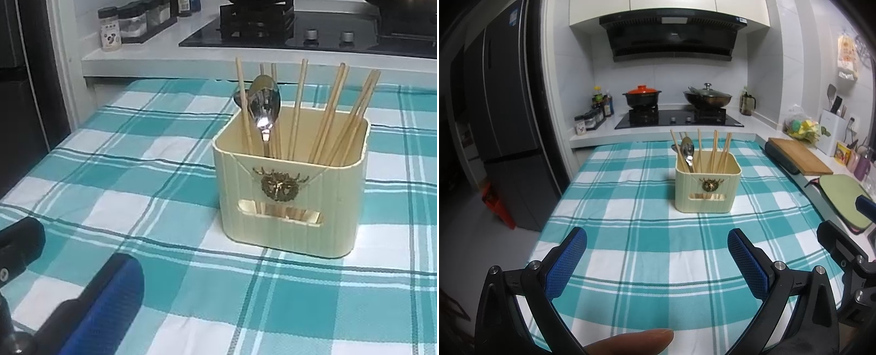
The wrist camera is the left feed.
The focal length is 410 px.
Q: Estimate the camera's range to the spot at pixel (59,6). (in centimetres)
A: 88.6 cm
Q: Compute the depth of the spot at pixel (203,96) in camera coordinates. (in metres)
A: 0.844 m
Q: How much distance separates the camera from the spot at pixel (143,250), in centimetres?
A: 48.7 cm
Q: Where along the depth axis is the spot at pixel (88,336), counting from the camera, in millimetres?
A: 95 mm
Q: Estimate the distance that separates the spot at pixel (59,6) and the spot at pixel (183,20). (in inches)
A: 18.9 in
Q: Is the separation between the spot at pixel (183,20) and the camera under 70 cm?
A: no
